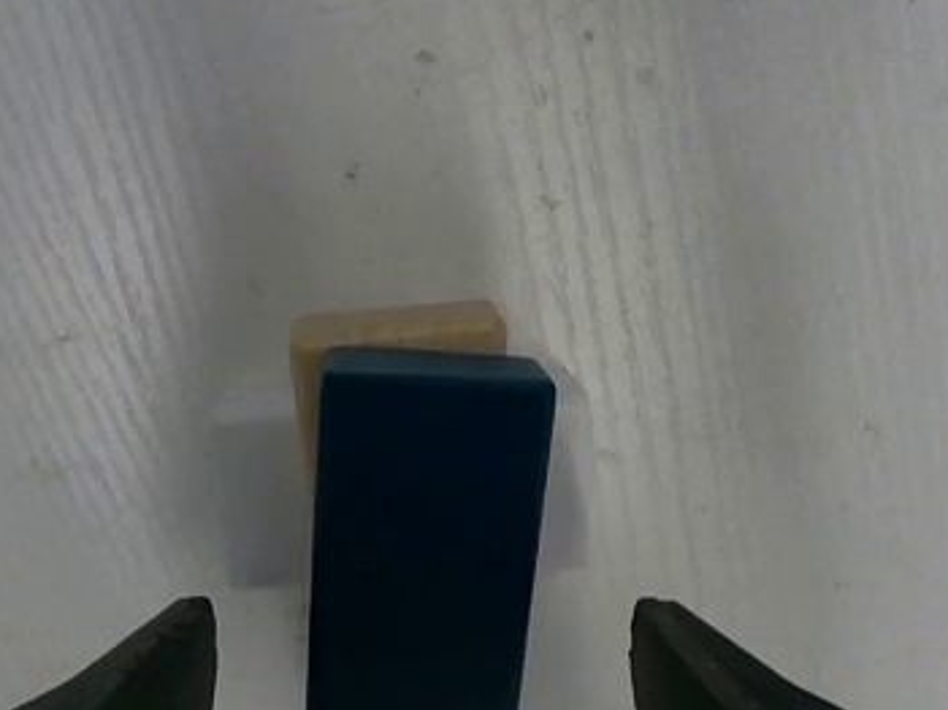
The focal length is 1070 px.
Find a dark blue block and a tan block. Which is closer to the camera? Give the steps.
Dark blue block: at (434, 440), depth ≈ 13.3 cm
Tan block: at (440, 329), depth ≈ 16.8 cm
Comparison: 13.3 < 16.8
Answer: dark blue block
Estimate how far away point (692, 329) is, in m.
0.174
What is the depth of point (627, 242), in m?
0.168
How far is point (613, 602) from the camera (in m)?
0.191
